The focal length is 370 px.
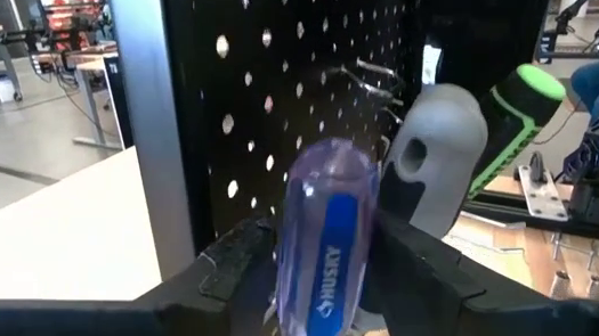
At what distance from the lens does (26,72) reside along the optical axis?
12.886 feet

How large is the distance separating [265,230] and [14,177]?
124.72 inches

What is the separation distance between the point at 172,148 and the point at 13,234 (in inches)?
34.08

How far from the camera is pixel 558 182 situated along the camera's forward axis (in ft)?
2.20

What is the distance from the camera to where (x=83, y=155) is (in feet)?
9.19

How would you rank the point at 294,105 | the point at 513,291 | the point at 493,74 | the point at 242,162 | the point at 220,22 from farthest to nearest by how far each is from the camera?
1. the point at 493,74
2. the point at 294,105
3. the point at 242,162
4. the point at 220,22
5. the point at 513,291

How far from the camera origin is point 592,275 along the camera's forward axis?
0.49 meters

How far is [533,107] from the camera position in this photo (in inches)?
6.06

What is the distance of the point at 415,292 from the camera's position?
0.245 ft

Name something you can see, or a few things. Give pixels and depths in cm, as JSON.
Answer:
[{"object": "blue-handled screwdriver", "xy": [325, 255], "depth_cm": 10.0}]

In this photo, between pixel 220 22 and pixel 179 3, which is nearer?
pixel 179 3

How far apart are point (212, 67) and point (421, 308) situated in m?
0.08

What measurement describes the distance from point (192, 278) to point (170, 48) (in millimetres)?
51

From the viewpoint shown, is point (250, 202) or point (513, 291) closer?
point (513, 291)

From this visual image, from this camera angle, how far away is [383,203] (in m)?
0.12

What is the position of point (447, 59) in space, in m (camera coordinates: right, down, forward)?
(0.093, -0.068, 0.233)

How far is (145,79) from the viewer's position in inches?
3.39

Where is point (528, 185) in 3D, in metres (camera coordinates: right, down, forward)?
(0.409, 0.030, 0.666)
